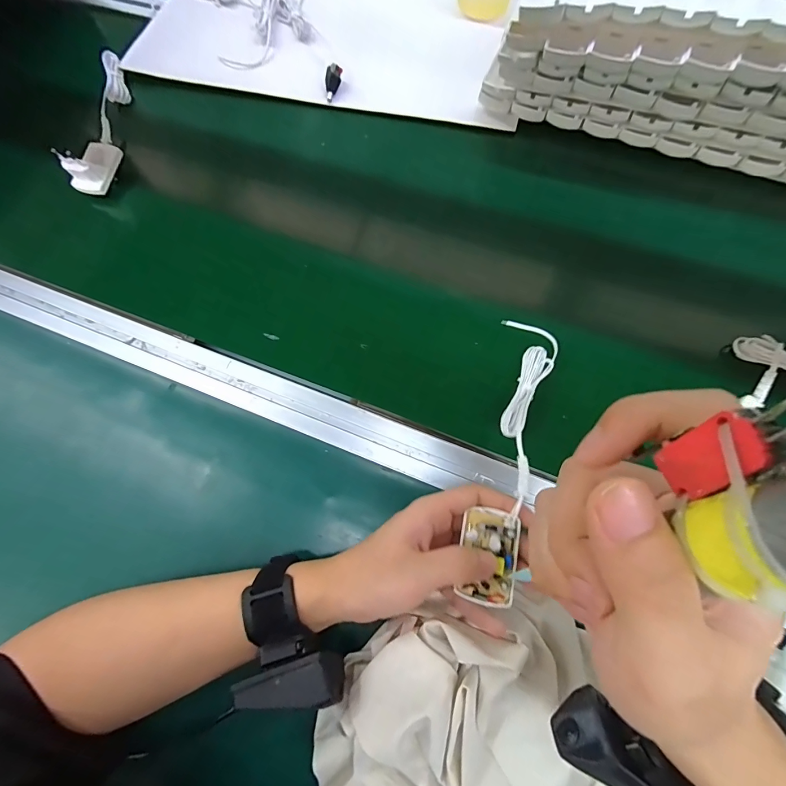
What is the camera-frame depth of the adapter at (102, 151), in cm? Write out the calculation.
Edge pixels: (124, 76), (69, 183)
Real size parallel to the image plane ~ 14.1 cm
Size in the image = sqrt((124 - 69)**2 + (183 - 76)**2) = 120 px
Focal length ~ 400 px
Depth = focal length * real size / size in the image = 400 * 14.1 / 120 = 47.0 cm
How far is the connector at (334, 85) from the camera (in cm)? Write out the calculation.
Edge pixels: (335, 63), (330, 103)
Real size parallel to the image plane ~ 4.8 cm
Size in the image = sqrt((335 - 330)**2 + (103 - 63)**2) = 40 px
Depth = focal length * real size / size in the image = 400 * 4.8 / 40 = 48.0 cm
